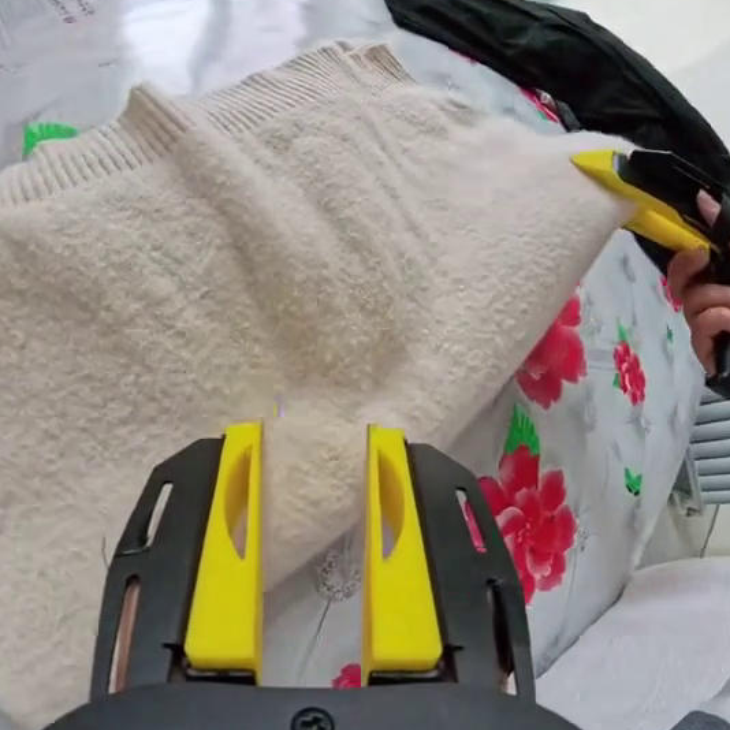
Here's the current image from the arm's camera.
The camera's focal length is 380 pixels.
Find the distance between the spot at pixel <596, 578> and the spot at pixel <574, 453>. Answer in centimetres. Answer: 12.1 centimetres
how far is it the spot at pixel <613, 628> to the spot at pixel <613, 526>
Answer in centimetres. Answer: 10.1 centimetres
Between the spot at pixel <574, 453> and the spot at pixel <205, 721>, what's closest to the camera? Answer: the spot at pixel <205, 721>
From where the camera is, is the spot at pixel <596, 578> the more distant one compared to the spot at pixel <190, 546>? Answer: yes
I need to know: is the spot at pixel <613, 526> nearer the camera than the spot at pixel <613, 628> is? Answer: no
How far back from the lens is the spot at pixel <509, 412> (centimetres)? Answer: 29.5 centimetres
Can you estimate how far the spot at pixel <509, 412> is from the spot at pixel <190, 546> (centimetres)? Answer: 27.2 centimetres
